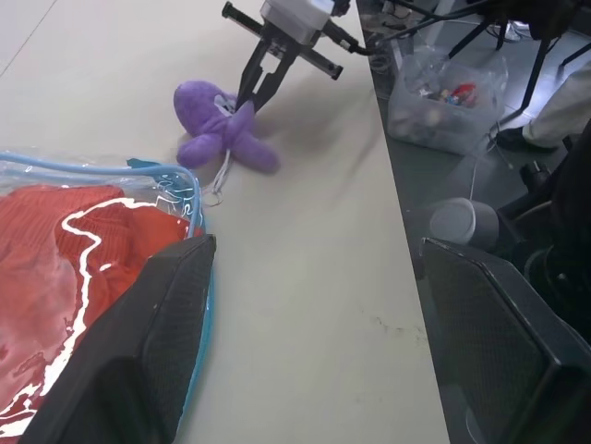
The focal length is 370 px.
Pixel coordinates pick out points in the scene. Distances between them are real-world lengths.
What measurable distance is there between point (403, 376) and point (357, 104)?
0.901 feet

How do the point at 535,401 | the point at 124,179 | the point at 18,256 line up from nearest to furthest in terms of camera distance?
the point at 535,401, the point at 18,256, the point at 124,179

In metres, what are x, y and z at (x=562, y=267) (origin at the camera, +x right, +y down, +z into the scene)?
(0.245, 0.040, 0.327)

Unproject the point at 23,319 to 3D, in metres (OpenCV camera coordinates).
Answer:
(-0.149, 0.053, 0.198)

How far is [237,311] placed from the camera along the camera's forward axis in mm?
252

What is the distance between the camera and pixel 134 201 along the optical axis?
26.4 cm

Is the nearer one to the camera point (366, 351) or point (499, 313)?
point (499, 313)

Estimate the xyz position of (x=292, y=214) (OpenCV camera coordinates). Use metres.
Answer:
(-0.002, -0.008, 0.304)

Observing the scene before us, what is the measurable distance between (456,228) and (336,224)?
234 mm

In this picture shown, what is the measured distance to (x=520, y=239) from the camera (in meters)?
0.42

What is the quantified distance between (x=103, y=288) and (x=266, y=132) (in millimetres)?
206

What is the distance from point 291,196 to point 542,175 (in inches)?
19.34

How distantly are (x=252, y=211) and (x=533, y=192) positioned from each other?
0.51 meters

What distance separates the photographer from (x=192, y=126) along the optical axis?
322 mm

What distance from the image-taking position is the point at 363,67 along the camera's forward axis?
42.8 centimetres

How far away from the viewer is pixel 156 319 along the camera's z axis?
0.06 metres

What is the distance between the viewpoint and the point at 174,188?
0.29m

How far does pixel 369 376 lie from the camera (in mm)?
241

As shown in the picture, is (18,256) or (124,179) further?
(124,179)

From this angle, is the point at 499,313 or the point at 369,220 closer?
the point at 499,313

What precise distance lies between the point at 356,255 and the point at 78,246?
0.20 m

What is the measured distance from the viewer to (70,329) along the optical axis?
19.8cm

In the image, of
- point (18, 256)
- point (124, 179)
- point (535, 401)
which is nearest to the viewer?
point (535, 401)
